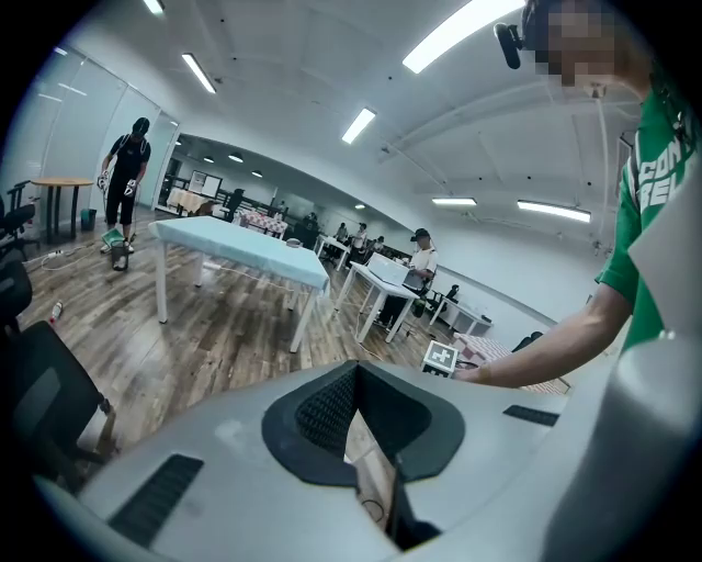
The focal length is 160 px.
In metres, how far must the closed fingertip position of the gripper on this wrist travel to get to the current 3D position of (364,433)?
1.202

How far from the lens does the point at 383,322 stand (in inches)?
99.76

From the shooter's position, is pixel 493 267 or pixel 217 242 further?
pixel 493 267

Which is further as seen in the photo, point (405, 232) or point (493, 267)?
point (405, 232)

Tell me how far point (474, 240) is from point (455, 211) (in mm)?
1183

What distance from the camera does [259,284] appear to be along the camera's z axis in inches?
81.15

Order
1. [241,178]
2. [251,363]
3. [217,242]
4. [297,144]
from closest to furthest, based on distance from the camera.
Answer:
[217,242] → [251,363] → [297,144] → [241,178]

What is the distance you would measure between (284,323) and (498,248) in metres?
4.727

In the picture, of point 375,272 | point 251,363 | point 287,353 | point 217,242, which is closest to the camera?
point 217,242

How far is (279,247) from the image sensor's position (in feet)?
4.231

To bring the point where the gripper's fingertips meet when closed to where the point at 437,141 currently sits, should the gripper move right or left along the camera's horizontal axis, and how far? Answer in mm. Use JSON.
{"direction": "right", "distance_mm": 1555}

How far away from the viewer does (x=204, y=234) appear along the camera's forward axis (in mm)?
795

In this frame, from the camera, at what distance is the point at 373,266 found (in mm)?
2095

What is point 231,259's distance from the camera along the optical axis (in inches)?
33.93

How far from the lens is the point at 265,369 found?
1.014 meters

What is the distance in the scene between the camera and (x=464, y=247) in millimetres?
4139

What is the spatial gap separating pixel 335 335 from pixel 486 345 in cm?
151.2

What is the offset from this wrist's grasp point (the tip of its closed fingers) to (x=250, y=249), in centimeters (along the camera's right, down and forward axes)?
(-65.9, -24.7, 82.6)

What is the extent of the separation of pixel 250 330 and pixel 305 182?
4575 millimetres

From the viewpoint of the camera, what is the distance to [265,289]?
2033 mm

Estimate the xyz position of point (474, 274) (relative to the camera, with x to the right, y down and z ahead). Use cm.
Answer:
(307.1, -14.3, 371.4)

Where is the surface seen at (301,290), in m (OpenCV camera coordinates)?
(-0.825, 0.152, 2.498)

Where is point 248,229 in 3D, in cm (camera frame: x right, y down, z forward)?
(-102.3, -49.0, 141.0)

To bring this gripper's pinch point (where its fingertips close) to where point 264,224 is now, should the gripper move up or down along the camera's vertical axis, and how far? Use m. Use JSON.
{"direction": "up", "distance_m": 1.139}

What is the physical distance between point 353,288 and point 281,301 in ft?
6.821

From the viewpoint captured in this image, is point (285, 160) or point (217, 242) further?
point (285, 160)

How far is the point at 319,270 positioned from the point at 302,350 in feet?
2.446
